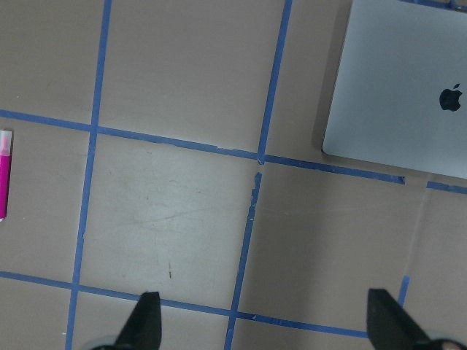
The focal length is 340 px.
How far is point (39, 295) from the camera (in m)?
0.513
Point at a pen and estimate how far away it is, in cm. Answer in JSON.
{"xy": [4, 176], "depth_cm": 48.5}
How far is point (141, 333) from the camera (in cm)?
11.8
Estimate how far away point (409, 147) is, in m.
0.463
